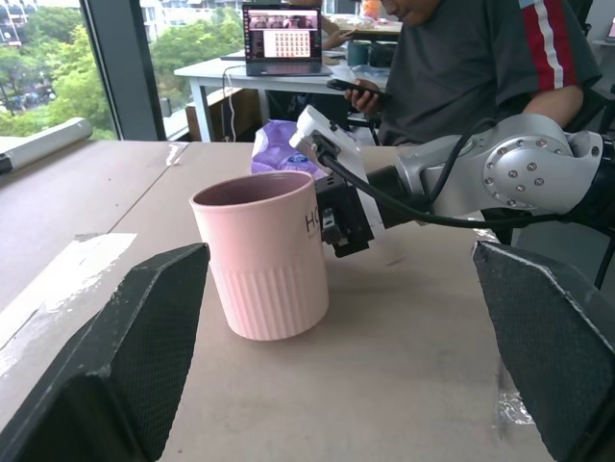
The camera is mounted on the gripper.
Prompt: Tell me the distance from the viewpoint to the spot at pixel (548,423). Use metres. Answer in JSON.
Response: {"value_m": 0.068}

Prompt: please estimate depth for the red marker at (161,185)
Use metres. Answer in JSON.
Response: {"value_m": null}

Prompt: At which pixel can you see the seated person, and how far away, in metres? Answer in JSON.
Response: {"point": [480, 58], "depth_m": 0.823}

